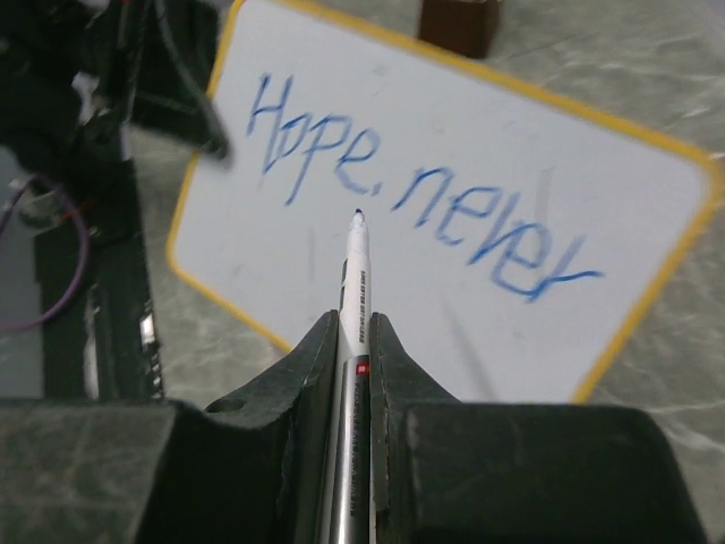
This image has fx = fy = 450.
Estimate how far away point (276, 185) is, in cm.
29.9
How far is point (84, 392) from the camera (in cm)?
43.6
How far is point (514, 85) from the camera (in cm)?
24.0
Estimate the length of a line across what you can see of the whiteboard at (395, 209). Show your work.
Real size ≈ 26.9 cm
Opposite edges: (233, 152), (651, 300)
Size in the image = √((651 − 233)² + (300 − 152)²) = 443 px
